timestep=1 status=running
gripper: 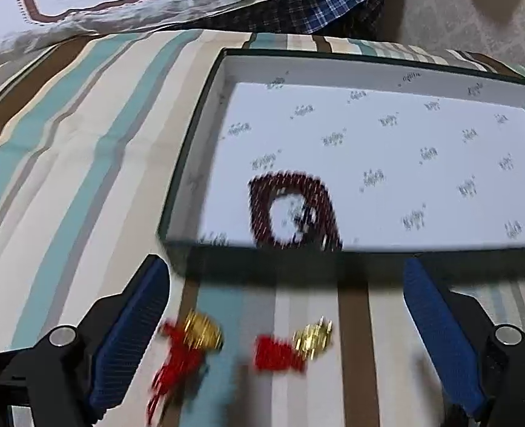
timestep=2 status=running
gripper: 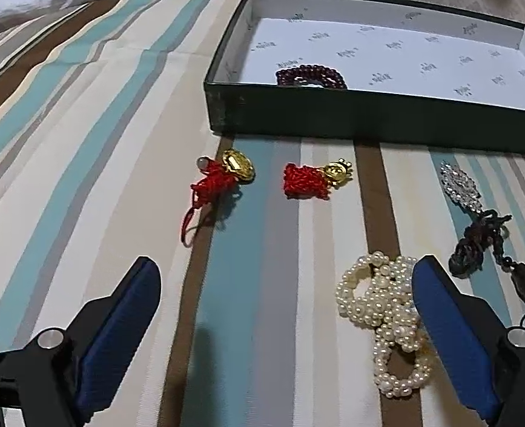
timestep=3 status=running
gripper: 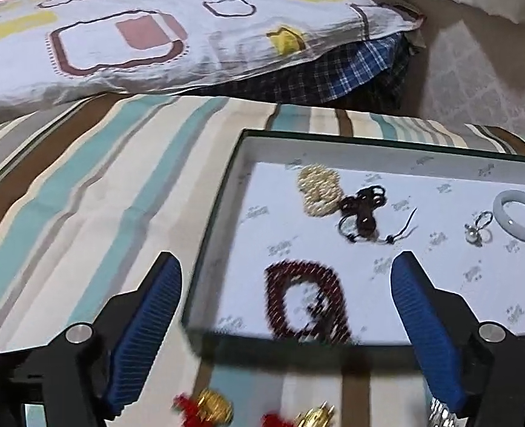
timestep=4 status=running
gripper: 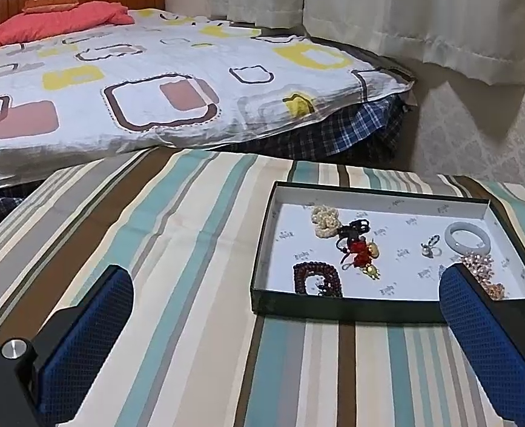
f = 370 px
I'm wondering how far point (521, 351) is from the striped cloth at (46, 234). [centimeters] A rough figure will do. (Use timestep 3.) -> 31
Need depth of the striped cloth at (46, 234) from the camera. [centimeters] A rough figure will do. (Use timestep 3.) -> 27
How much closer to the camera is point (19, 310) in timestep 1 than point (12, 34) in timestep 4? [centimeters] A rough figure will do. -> 137
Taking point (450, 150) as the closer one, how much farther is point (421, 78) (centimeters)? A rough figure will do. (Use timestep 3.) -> 65
